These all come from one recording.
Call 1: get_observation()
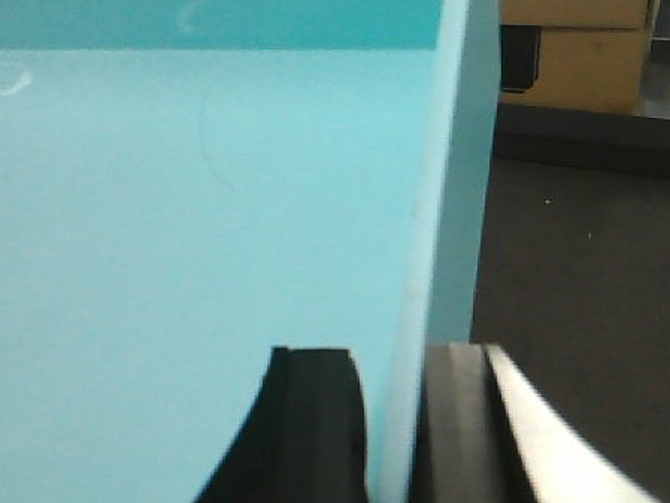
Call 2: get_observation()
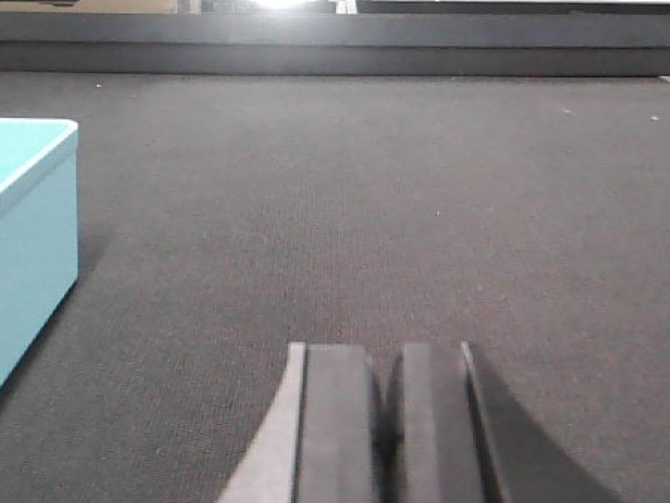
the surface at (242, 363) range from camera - 40cm
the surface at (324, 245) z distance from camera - 53cm
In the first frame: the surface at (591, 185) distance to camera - 87cm
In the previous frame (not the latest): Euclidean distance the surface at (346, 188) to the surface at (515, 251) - 62cm
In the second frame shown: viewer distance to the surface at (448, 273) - 49cm
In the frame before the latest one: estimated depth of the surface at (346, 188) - 23cm
